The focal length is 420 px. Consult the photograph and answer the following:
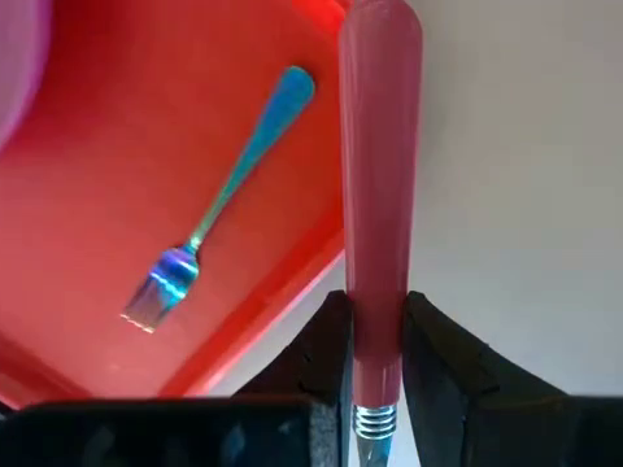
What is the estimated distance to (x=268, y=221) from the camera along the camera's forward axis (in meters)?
0.238

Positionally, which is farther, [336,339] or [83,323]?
[83,323]

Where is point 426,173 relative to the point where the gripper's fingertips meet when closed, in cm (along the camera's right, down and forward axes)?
(4.3, -5.2, 10.9)

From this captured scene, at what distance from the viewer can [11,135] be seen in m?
0.237

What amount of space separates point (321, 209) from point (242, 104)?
6.7 cm

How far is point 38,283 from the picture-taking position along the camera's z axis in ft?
0.935

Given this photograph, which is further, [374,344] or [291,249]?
[291,249]

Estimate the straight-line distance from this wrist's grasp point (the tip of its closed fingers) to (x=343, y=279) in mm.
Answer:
142

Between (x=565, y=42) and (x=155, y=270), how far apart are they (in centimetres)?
25.1

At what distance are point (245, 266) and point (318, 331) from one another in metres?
0.176

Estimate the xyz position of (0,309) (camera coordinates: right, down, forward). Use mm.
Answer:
(-215, 53, 302)

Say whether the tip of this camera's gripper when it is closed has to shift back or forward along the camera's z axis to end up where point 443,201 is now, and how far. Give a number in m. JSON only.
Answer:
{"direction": "forward", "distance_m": 0.113}

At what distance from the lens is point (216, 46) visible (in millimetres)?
205

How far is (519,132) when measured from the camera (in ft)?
0.660

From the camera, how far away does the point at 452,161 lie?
0.212 m

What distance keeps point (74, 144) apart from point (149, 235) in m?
0.063

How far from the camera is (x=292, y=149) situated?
8.60 inches

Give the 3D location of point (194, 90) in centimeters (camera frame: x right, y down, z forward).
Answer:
(-5.9, -7.2, 21.5)

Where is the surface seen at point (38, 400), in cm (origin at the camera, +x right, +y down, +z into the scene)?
(-19.6, 12.0, 31.1)

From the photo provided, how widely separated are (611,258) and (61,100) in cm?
30.8

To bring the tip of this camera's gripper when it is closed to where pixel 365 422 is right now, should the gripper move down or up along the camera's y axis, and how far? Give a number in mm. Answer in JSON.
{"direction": "down", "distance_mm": 28}

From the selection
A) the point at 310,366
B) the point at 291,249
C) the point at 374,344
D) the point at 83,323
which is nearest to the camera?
the point at 310,366

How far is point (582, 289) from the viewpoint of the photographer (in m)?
0.228

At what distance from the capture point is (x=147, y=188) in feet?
0.796

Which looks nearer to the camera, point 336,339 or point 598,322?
point 336,339

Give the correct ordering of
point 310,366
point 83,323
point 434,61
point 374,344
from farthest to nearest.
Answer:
point 83,323, point 434,61, point 374,344, point 310,366

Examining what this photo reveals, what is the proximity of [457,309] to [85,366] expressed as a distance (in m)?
0.263
